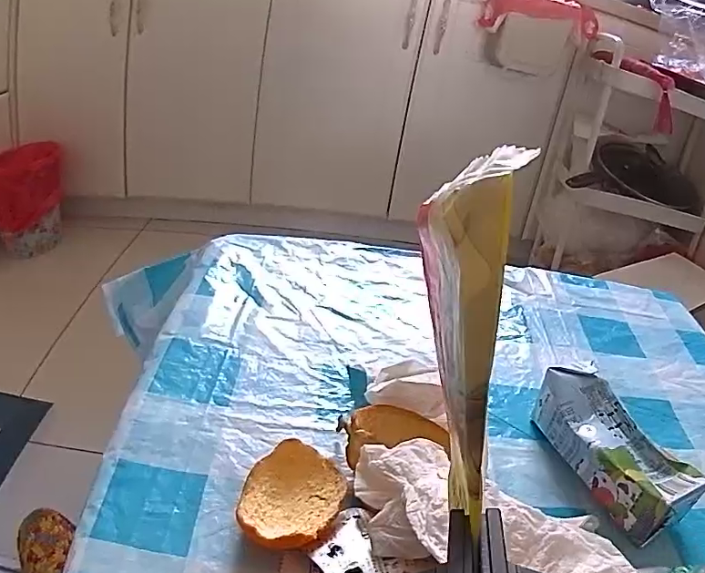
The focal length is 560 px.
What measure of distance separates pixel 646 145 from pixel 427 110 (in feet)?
1.75

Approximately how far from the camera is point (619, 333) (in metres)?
0.47

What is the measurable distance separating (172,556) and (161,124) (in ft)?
4.31

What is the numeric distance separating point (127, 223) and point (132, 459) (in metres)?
1.33

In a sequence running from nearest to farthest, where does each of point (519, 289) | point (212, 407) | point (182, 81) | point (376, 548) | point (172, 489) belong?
point (376, 548), point (172, 489), point (212, 407), point (519, 289), point (182, 81)

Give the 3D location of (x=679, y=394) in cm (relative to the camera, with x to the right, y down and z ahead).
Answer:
(26.5, 8.2, 39.6)

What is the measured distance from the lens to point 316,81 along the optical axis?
4.270 feet

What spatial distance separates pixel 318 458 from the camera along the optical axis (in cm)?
29.1

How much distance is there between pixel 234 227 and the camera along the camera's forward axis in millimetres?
1472

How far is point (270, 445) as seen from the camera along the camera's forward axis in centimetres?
31.7

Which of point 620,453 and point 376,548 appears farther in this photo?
point 620,453

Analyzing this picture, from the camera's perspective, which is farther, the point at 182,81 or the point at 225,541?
the point at 182,81

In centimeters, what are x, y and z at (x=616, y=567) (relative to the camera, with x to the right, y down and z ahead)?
(10.9, 11.7, 19.5)

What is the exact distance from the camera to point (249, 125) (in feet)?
4.47

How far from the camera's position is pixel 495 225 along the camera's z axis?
10.9 cm

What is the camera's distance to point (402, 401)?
0.31 metres

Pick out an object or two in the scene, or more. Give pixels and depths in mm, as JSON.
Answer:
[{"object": "red bin", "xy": [22, 194], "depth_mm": 1206}, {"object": "table", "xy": [177, 376], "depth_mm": 356}, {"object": "yellow wrapper", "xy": [468, 303], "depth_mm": 109}, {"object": "milk carton", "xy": [614, 458], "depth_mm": 281}]

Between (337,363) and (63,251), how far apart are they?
1225 mm
